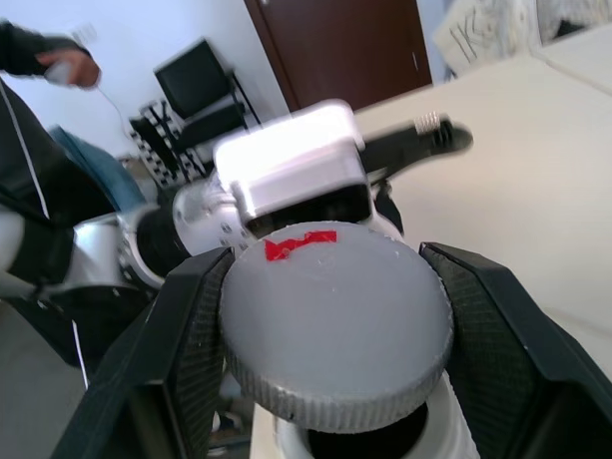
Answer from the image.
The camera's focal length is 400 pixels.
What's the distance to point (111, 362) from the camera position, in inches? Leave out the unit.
2.4
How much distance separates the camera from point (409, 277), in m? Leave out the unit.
0.086
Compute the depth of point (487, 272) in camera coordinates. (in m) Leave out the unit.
0.075
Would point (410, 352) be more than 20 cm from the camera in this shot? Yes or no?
no
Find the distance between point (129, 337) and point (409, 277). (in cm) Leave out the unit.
5.7
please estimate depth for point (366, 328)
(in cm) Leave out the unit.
7.6
